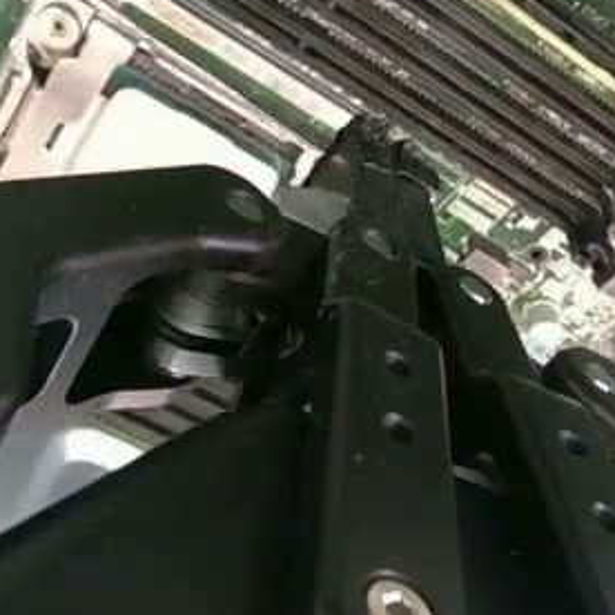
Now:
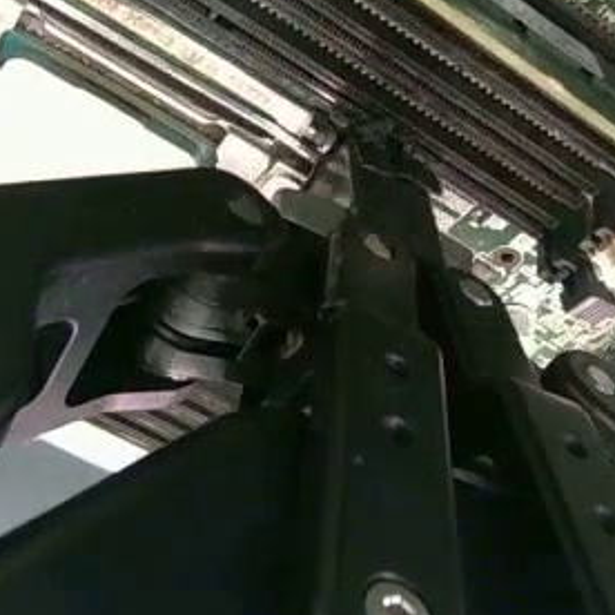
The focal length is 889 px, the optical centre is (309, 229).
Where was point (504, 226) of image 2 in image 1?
[536, 224]
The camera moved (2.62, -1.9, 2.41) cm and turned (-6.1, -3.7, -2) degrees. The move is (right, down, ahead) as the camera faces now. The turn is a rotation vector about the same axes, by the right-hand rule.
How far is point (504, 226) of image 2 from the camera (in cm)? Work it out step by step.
Same point in image 1: (536, 224)
Lens distortion: small
Without the rotation = (536, 224) rotated by (6.1, 3.7, 2) degrees = (602, 137)
Disparity in x = 602 - 504 = 98 px
Pixels from centre = 602 - 309 = 293 px
Depth = (focal length * move right - pixels from centre * move ahead) / disparity = (889 * 2.62 - 293 * 2.41) / 98 = (2329.18 - 706.13) / 98 = 1623.05 / 98 = 16.6 cm
